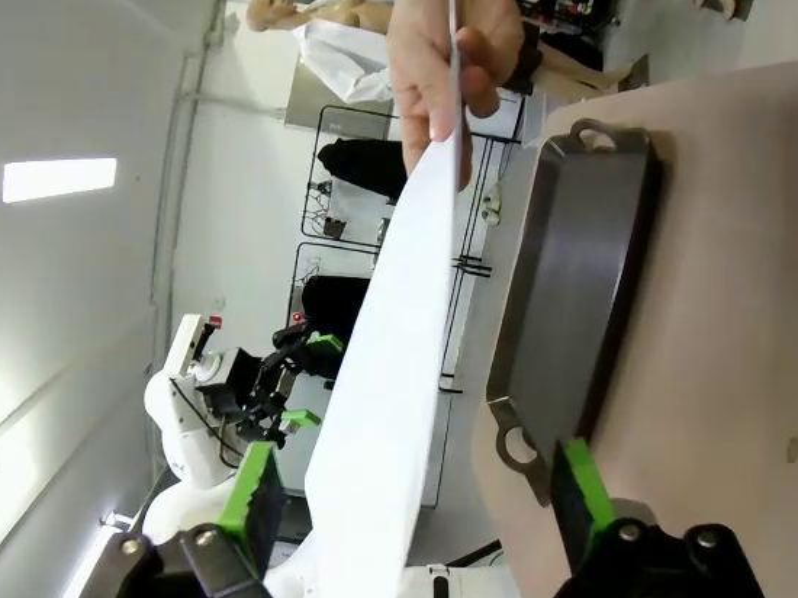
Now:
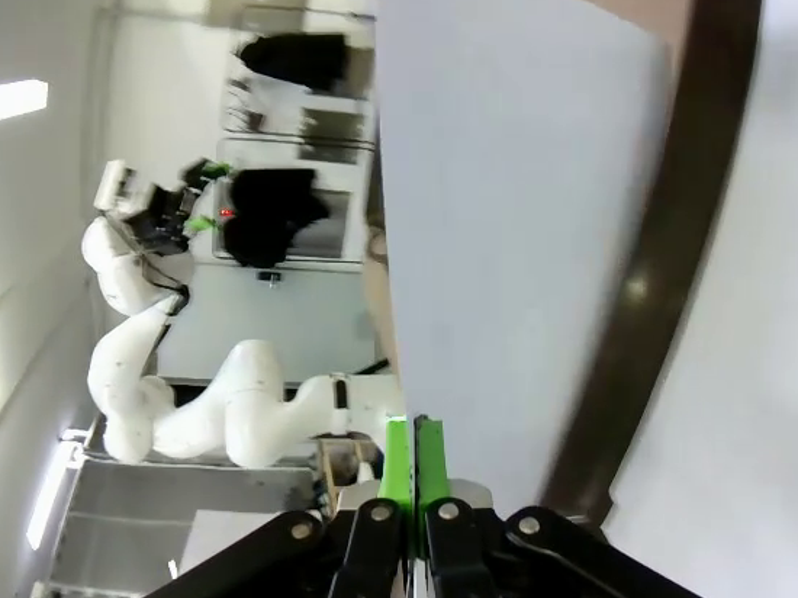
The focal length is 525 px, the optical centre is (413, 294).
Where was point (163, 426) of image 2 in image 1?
hidden
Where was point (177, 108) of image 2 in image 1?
[254, 205]
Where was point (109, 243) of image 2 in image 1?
[178, 415]
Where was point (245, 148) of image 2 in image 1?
[323, 255]
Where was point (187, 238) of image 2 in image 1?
[284, 435]
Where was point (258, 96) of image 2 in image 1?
[339, 202]
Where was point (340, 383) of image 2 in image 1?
[440, 581]
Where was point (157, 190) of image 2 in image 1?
[241, 355]
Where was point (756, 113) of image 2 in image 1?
out of view
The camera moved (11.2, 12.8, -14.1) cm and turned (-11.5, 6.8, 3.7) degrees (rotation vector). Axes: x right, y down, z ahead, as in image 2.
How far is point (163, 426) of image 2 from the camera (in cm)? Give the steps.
Same point in image 1: hidden, so can't triangulate
Depth ≈ 100.5 cm
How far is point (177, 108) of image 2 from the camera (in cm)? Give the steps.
Same point in image 1: (254, 205)
Lens distortion: too large to triangulate
Depth ≈ 389.9 cm
